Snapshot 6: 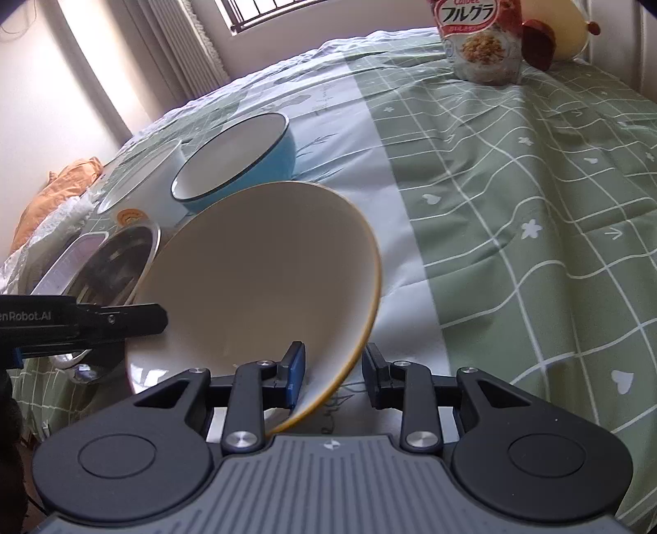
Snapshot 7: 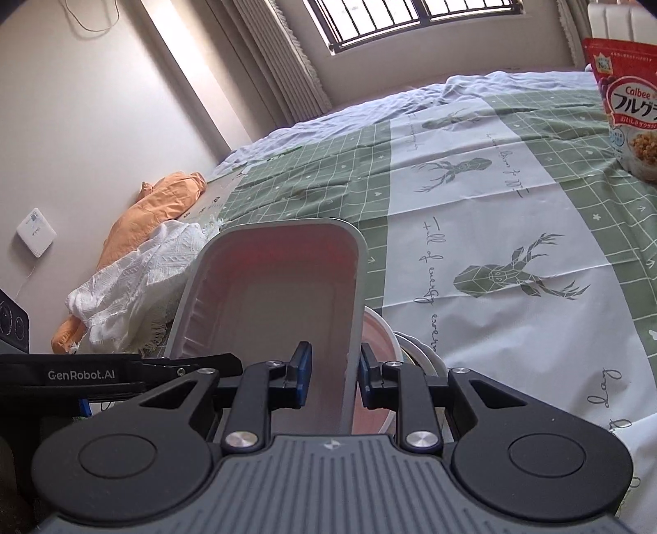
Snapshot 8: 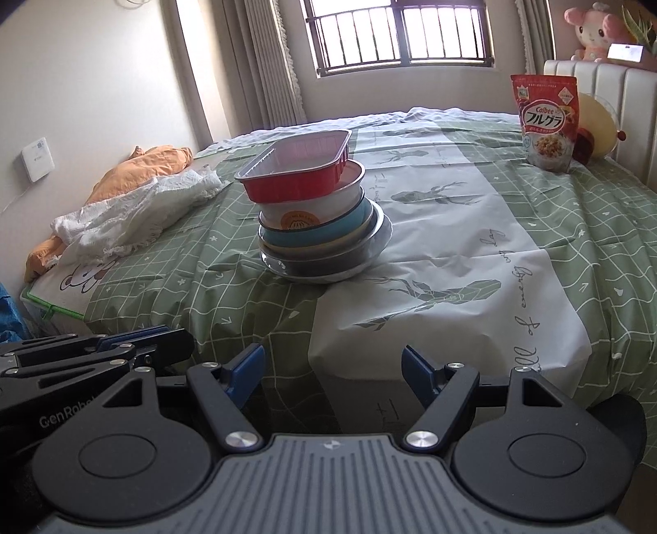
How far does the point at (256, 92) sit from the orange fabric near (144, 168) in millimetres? 1545mm.
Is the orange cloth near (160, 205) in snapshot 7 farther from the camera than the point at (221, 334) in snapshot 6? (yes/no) Yes.
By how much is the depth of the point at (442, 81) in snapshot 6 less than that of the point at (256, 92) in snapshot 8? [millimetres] 1758mm.
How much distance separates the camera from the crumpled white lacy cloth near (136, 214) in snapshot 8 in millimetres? 618mm.
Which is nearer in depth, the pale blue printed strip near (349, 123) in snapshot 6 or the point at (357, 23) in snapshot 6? The pale blue printed strip near (349, 123) in snapshot 6.
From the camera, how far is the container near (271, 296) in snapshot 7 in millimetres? 177mm.
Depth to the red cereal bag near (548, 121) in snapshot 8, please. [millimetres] 546mm.
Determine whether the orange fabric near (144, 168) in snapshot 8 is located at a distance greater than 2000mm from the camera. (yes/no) No.
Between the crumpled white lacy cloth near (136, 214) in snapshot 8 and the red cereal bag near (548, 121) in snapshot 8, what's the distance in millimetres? 1042mm.
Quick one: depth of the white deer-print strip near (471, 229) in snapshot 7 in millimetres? 397mm.
